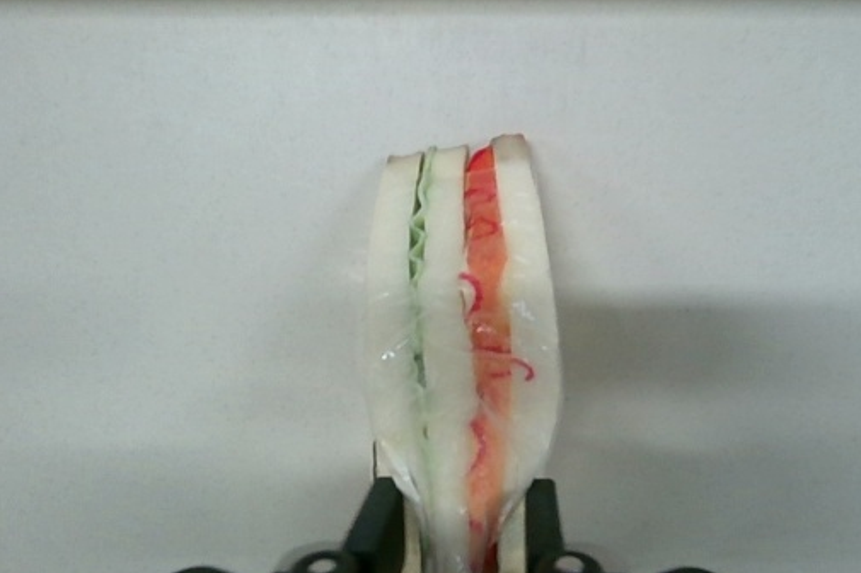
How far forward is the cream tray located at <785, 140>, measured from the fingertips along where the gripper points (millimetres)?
71 millimetres.

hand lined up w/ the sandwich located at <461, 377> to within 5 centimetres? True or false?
True.

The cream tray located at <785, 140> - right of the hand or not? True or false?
True.

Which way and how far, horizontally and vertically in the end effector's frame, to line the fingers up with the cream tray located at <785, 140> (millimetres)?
102 millimetres to the right; 95 millimetres up.

